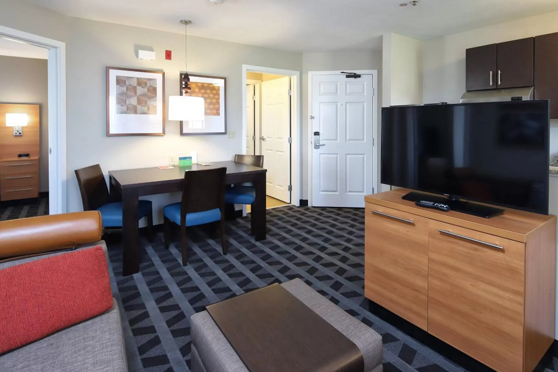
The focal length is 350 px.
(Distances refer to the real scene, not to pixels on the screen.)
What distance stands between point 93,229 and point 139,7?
2.59 meters

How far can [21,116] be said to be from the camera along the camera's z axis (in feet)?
19.1

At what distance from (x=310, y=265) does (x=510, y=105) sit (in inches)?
82.3

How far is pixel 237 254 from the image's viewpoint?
11.5 ft

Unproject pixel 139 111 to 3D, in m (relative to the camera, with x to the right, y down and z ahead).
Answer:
(-1.63, -0.86, 4.13)

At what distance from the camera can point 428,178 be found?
7.01ft

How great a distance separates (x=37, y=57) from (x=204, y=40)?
11.6 ft

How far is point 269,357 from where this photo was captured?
123 centimetres

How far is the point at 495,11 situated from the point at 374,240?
2.97 m

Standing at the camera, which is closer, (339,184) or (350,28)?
(350,28)

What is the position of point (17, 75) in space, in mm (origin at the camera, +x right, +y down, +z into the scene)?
(-4348, -1832, 5914)

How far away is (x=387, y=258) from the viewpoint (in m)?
2.14

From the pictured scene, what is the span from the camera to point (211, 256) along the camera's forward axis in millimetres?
3471

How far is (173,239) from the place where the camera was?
158 inches

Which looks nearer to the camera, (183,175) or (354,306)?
(354,306)

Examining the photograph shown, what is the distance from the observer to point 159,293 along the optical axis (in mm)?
2699

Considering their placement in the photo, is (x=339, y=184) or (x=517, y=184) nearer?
(x=517, y=184)

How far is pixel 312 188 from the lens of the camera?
18.2ft

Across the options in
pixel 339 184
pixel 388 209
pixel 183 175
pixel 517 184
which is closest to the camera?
pixel 517 184

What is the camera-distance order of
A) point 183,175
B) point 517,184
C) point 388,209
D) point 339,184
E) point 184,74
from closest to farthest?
1. point 517,184
2. point 388,209
3. point 183,175
4. point 184,74
5. point 339,184

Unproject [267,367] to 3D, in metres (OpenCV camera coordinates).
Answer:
(-0.04, 0.62, 1.18)

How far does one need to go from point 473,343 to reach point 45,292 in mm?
1957

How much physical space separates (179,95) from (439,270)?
350 centimetres
